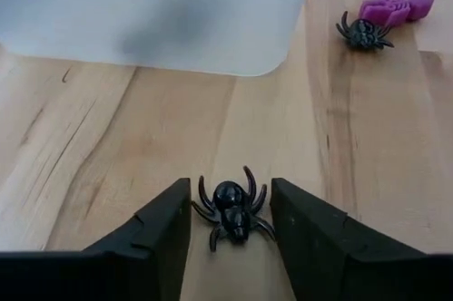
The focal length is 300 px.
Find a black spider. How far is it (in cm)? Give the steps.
Pixel: (231, 212)
Endpoints: (199, 214), (263, 202)
Size in the image = √((263 − 199)² + (214 − 202)²) = 65 px
True size ≈ 2.4 cm
Depth = focal length × true size / size in the image = 300 × 2.4 / 65 = 11.1 cm
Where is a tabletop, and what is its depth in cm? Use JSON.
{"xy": [75, 156], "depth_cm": 13.0}
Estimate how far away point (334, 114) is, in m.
0.129
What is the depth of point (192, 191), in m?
0.115
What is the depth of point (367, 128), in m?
0.123
